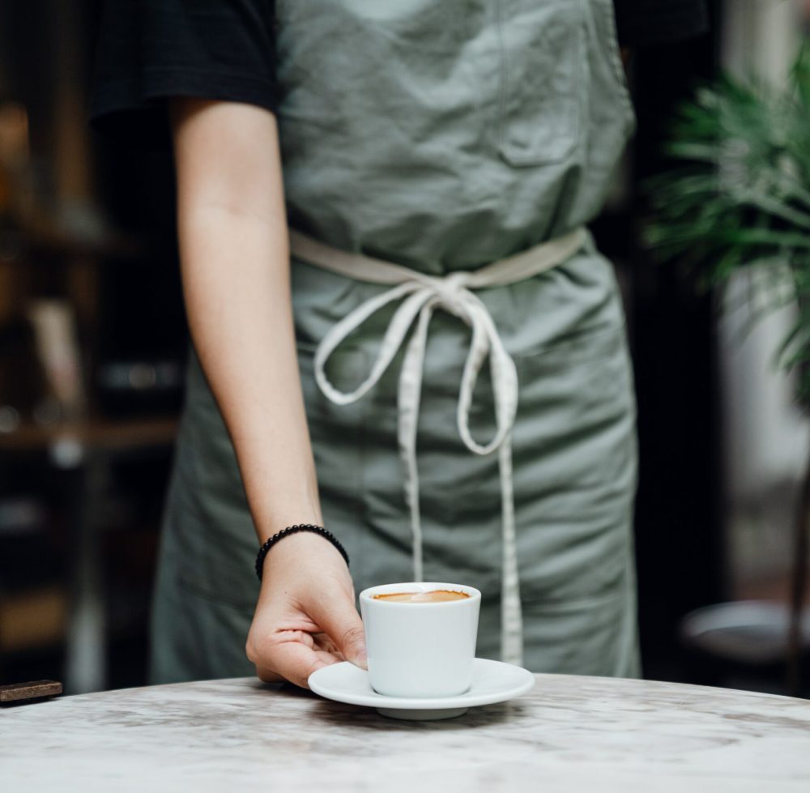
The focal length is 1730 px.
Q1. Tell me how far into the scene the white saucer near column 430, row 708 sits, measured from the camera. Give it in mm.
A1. 934 mm

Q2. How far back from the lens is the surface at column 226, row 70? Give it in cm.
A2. 124.5 cm

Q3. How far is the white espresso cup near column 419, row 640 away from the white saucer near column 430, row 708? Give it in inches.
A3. 1.5 in

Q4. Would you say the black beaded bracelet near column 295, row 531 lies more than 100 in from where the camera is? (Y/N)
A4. N

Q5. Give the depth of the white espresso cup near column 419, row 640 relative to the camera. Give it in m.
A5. 0.950 m

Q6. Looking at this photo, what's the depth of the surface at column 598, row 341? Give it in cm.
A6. 141.4 cm

